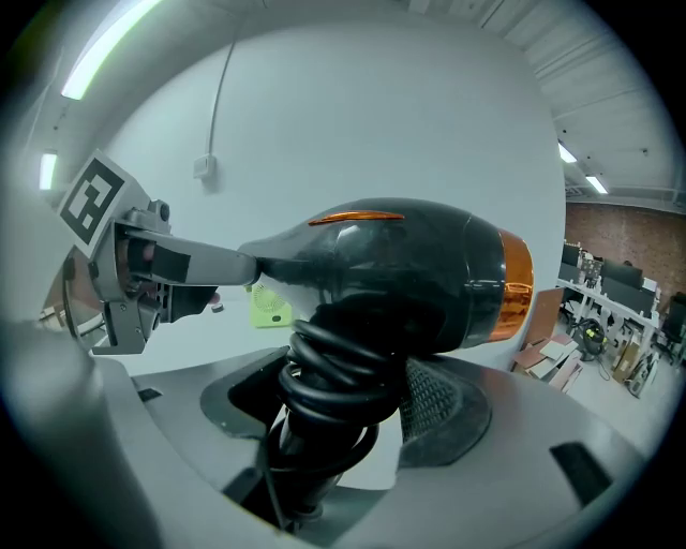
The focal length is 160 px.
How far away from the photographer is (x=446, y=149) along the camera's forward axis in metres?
0.459

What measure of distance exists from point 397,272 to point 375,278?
0.011m

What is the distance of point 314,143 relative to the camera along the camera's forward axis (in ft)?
1.567

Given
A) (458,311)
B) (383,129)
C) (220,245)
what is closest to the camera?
(458,311)

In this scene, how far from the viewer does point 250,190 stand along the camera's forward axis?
52.6 centimetres

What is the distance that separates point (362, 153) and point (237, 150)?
0.489 m

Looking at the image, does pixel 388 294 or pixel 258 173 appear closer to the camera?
pixel 388 294

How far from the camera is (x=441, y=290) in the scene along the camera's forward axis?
0.072m

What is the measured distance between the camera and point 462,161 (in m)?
0.466

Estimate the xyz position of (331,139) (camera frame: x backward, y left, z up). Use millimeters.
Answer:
(-473, 38, 461)

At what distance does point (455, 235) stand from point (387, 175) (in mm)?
536

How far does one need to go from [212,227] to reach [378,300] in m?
0.773

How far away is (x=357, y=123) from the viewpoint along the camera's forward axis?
1.487 ft

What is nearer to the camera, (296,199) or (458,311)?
(458,311)

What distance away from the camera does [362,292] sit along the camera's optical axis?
84mm

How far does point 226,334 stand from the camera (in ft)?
1.362

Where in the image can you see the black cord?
(327, 387)

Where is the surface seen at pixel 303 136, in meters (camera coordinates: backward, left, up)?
(-0.472, 0.138, 0.484)
